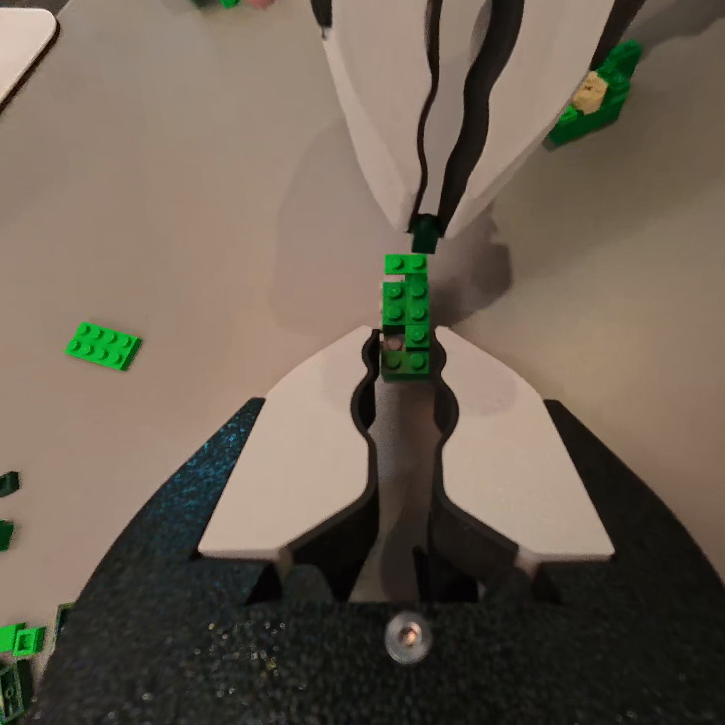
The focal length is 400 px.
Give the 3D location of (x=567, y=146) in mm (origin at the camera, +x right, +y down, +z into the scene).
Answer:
(98, -101, 176)

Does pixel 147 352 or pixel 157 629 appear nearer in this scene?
pixel 157 629

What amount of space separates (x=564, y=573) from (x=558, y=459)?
0.93 inches

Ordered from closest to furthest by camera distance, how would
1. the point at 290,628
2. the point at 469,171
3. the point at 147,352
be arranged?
the point at 290,628
the point at 469,171
the point at 147,352

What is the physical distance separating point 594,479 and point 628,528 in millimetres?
10

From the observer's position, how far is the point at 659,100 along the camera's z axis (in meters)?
0.17

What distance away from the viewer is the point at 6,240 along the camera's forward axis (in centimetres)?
23.8

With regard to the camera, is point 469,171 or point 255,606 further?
point 469,171

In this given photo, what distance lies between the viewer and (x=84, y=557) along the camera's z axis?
0.16m

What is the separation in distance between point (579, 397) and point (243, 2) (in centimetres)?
32.2

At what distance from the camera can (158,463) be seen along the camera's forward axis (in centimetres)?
17.1

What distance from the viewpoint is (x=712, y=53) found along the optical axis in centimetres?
17.4

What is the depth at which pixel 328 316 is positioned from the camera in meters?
0.18

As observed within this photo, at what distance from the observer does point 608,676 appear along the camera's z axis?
0.04m

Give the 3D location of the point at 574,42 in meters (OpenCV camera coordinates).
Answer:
(0.050, -0.075, 0.087)

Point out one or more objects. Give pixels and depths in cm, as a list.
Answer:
- loose green plate (103,346): 19.4 cm
- grey table (187,194): 22.1 cm
- small green brick strip (407,317): 13.2 cm

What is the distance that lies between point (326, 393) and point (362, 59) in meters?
0.08

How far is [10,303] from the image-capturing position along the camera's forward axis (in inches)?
8.69
